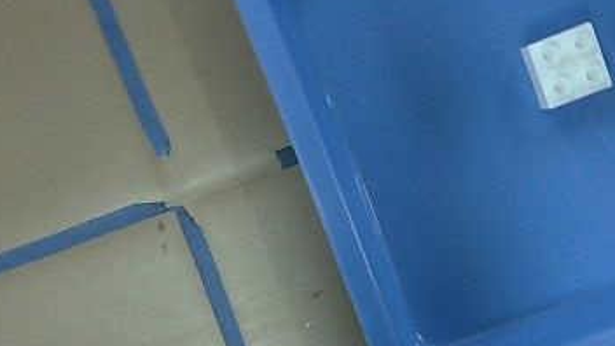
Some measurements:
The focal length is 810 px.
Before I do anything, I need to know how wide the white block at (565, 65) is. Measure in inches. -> It's about 1.4in across.
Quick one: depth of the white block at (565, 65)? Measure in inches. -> Roughly 15.4in from the viewpoint.
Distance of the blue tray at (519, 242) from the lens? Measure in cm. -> I'd estimate 42.1cm.
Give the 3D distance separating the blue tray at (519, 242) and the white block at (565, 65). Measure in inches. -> roughly 3.6in
